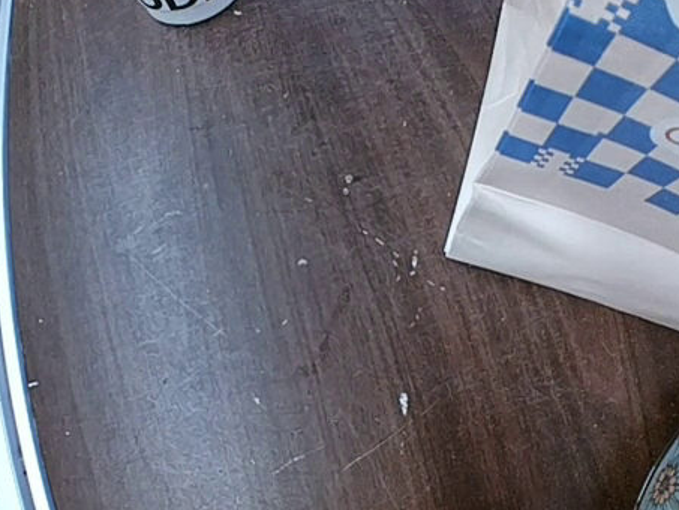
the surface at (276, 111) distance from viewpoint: 25 centimetres
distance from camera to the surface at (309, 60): 25 centimetres
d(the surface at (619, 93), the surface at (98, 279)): 23 centimetres
